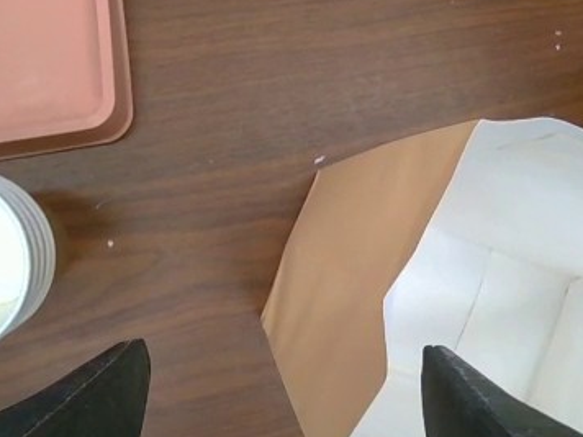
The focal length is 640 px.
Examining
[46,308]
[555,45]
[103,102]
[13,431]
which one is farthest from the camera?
[555,45]

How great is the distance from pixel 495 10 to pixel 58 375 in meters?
0.393

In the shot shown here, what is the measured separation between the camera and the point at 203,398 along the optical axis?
0.436m

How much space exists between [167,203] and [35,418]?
0.341m

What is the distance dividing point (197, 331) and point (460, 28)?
280mm

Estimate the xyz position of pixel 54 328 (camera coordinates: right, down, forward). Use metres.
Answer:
(-0.156, 0.073, 0.424)

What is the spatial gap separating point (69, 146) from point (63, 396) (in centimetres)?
33.7

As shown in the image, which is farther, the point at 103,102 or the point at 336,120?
the point at 336,120

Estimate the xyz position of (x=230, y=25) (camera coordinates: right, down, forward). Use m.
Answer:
(-0.041, -0.129, 0.434)

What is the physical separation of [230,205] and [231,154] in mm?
34

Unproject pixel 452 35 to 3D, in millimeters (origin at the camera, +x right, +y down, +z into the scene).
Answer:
(114, -129, 451)

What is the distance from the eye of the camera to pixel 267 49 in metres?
0.437

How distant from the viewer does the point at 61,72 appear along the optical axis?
404 mm

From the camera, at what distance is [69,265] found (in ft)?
1.392

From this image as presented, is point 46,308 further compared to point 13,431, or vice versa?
point 46,308

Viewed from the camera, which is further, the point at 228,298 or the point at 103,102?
the point at 228,298

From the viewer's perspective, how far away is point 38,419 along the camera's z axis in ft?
0.309

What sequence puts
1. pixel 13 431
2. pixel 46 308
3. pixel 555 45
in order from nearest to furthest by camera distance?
pixel 13 431, pixel 46 308, pixel 555 45

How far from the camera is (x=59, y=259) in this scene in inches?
15.27

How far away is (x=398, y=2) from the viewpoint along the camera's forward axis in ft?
1.465

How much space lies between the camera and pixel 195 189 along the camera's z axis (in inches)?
17.05

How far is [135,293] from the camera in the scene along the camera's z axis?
0.429m

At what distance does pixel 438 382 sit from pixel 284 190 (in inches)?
12.59
